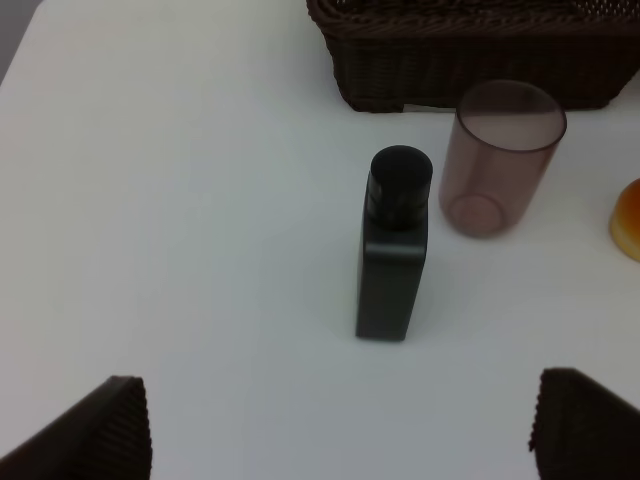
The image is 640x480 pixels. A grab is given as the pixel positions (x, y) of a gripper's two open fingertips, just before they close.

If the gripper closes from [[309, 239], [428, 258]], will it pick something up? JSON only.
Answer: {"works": false, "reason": "slips"}

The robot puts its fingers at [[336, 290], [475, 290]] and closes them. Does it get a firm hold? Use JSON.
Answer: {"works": false, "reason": "misses"}

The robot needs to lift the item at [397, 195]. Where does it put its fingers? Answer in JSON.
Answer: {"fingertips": [[343, 216], [448, 219]]}

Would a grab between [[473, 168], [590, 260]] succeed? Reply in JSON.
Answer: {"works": false, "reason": "finger_hits_object"}

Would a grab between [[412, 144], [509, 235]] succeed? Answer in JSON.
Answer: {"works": false, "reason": "slips"}

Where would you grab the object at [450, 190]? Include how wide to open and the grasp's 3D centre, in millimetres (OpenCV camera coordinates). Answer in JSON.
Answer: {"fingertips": [[435, 129], [569, 167]], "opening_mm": 88, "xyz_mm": [114, -62, 395]}

